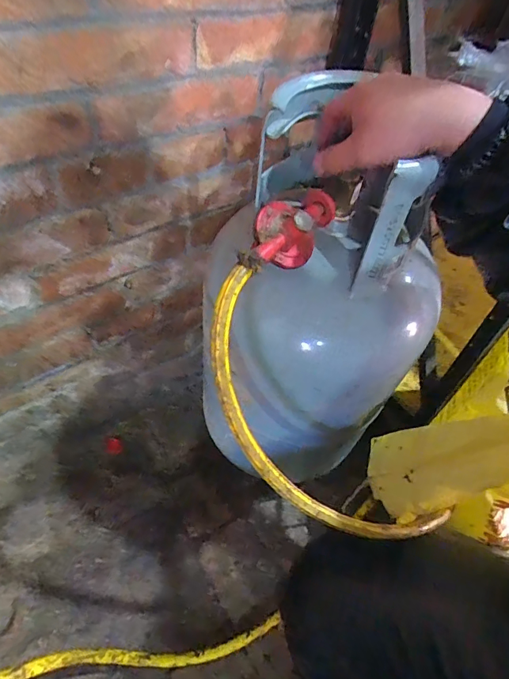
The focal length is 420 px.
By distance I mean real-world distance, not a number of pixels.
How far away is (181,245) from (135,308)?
0.13 m

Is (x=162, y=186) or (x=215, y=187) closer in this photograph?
(x=162, y=186)

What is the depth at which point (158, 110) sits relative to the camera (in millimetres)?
523

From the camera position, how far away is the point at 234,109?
1.917 ft

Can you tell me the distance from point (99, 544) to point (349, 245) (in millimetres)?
680

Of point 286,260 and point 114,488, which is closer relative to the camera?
point 286,260

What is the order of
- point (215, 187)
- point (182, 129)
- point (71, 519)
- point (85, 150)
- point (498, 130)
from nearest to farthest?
point (498, 130) → point (85, 150) → point (182, 129) → point (215, 187) → point (71, 519)

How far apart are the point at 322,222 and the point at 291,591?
43.4 centimetres

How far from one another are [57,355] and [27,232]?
218mm

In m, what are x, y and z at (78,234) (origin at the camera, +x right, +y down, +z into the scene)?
(-0.236, -0.141, 0.563)

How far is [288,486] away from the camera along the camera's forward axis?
0.42 metres

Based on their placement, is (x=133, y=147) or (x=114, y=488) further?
(x=114, y=488)

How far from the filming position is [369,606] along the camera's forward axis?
48.3 centimetres

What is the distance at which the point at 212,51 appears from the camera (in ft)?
1.68

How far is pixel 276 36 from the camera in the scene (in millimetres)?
557

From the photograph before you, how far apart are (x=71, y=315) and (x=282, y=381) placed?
0.34m

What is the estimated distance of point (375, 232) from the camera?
386 mm

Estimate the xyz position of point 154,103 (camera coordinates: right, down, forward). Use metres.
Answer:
(-0.122, -0.289, 0.514)

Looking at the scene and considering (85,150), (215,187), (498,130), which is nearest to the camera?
(498,130)

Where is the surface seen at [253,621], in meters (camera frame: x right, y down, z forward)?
(-0.002, 0.471, 0.703)

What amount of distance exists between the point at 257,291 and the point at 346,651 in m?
0.41

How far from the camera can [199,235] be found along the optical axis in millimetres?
697

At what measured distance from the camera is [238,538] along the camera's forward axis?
0.77 metres
